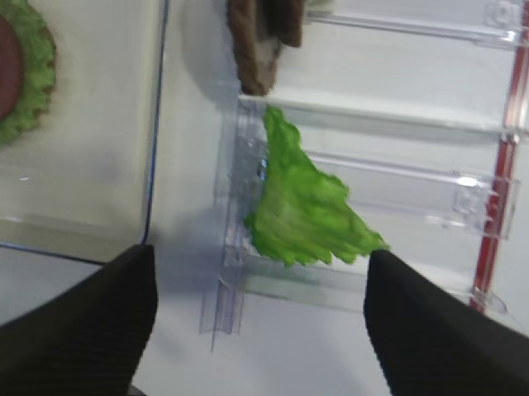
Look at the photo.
> If the lettuce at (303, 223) were nudged slightly to the right in the image, would the gap between it and the patty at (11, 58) in the photo shrink?
No.
> Turn the image a quarter turn anticlockwise: which of the lettuce or the patty is then nearer the right-hand edge?
The lettuce.
> Gust hitting the patty on its centre-facing side: would it move left or right in the photo?
Left.
